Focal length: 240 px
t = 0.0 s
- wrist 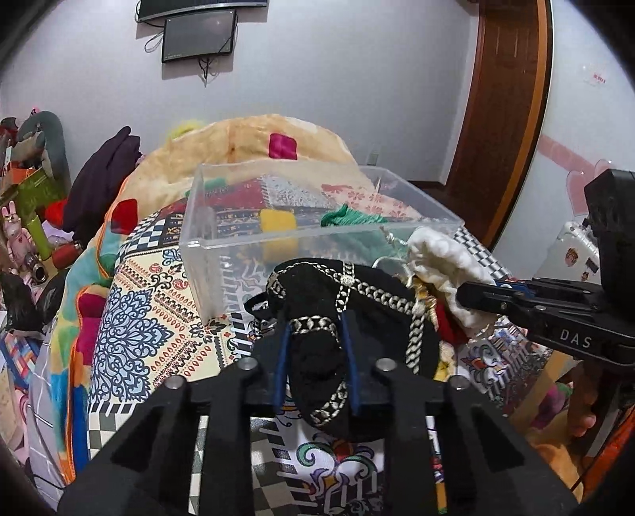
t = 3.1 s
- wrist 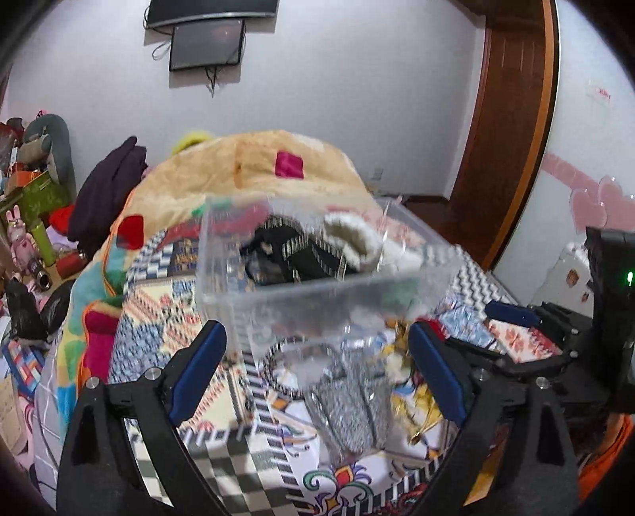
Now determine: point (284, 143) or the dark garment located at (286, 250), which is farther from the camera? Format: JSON {"result": "point (284, 143)"}
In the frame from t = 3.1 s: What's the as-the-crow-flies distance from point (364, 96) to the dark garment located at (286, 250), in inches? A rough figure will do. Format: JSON {"result_in": 62}
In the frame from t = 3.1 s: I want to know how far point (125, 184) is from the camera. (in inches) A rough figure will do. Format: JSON {"result_in": 21}
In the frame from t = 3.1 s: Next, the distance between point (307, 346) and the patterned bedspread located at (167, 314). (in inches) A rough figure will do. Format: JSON {"result_in": 6}
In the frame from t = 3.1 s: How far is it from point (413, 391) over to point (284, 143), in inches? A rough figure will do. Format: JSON {"result_in": 27}
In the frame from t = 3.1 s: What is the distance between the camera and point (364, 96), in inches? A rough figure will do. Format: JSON {"result_in": 53}
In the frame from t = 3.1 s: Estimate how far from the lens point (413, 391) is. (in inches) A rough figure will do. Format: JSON {"result_in": 7}
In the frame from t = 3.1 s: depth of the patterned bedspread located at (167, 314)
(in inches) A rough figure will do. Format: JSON {"result_in": 8}
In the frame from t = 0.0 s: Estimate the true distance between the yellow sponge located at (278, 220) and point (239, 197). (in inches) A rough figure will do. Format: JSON {"result_in": 3}
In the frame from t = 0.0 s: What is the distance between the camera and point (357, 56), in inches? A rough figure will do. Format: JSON {"result_in": 46}
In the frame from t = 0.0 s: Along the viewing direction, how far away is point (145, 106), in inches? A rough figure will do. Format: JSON {"result_in": 36}
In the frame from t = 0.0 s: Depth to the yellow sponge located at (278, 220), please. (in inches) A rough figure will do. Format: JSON {"result_in": 9}
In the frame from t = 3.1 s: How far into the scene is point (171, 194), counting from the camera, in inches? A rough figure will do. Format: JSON {"result_in": 21}
